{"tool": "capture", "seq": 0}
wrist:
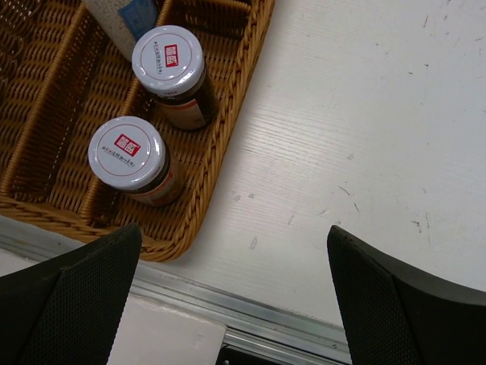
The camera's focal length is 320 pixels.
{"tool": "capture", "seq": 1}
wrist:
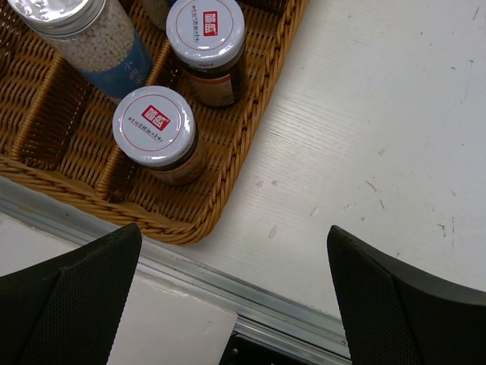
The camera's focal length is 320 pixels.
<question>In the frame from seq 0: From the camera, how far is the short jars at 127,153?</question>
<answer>It's about 25.4 cm away.</answer>
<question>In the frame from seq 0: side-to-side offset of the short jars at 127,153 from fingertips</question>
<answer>9.1 cm left, approximately.</answer>
